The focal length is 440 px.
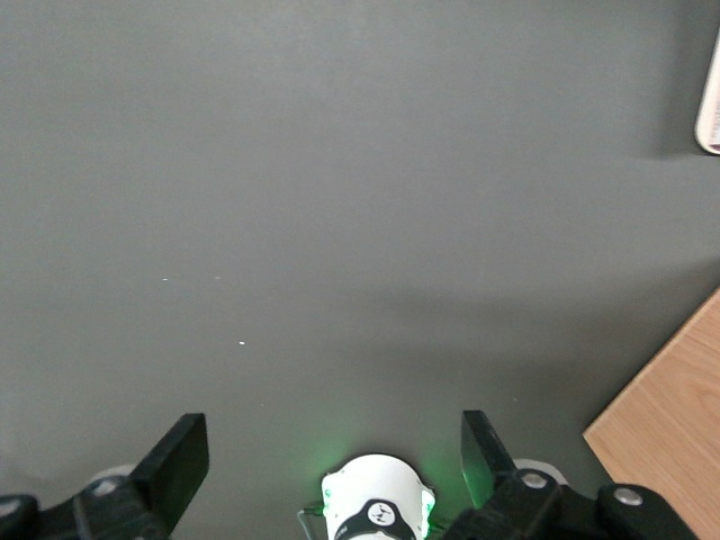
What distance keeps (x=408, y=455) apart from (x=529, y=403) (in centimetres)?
20.9

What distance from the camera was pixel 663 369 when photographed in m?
0.600

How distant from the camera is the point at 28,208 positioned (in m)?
0.640

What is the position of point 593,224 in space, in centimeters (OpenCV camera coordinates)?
(31.3, -7.0, 59.0)

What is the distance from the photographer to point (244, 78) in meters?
0.568

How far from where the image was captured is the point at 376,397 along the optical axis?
2.254 ft

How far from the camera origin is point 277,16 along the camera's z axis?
545mm

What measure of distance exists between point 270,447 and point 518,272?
0.486 metres

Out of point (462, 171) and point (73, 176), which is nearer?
point (462, 171)

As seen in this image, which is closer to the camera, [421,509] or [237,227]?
[237,227]

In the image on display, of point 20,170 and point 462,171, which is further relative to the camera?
point 20,170

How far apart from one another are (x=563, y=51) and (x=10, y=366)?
0.953m

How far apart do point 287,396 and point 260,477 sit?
0.557 feet

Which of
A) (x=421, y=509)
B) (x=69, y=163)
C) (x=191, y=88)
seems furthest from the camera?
(x=421, y=509)

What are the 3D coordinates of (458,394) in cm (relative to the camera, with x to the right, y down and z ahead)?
(14.7, 18.3, 67.5)

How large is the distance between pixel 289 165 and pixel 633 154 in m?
0.453

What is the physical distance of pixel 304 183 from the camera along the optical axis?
60.2 centimetres

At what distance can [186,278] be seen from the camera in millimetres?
654

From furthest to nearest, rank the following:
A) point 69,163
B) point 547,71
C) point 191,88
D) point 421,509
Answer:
point 421,509, point 69,163, point 191,88, point 547,71

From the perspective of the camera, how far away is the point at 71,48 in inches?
22.56

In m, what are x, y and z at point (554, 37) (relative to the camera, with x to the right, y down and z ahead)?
(0.233, -0.292, 0.530)

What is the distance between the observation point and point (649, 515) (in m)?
0.089

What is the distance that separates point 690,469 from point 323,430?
1.599ft
